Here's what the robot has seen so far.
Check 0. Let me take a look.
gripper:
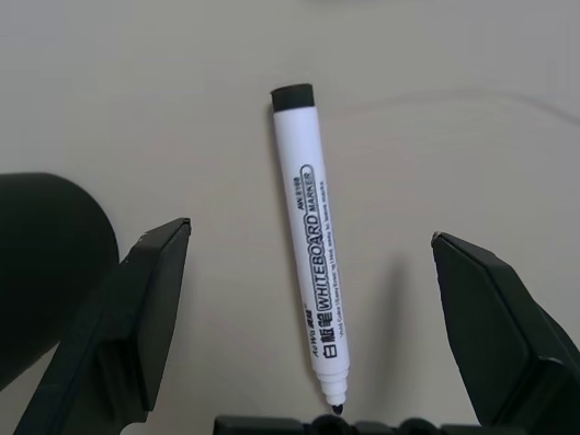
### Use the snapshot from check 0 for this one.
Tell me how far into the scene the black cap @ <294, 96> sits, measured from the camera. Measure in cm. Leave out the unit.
13.9

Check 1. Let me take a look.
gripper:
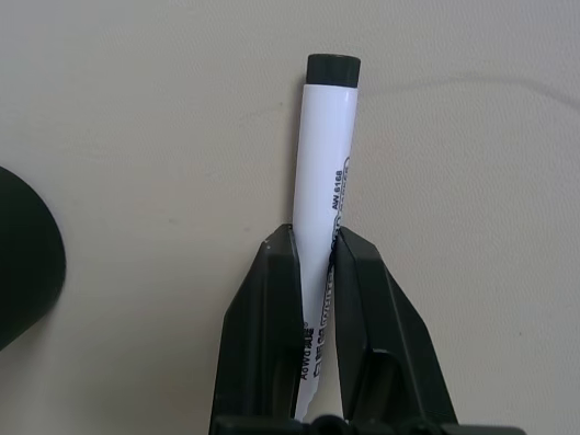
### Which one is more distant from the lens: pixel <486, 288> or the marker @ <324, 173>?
pixel <486, 288>

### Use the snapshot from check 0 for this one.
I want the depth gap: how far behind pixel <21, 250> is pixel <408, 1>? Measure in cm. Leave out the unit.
2.7

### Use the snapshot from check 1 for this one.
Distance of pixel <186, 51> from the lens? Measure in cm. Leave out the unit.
12.7

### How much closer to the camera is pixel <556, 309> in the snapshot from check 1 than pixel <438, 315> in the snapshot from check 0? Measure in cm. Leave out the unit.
2.5

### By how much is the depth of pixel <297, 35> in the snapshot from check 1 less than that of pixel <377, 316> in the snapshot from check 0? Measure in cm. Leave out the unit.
3.7

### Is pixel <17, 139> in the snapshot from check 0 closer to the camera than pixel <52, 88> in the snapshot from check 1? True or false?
False

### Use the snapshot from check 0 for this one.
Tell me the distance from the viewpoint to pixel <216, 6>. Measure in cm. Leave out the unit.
14.9

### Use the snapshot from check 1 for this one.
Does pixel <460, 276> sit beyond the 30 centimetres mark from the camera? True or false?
False

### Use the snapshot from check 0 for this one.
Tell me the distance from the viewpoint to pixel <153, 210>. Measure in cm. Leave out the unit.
16.5

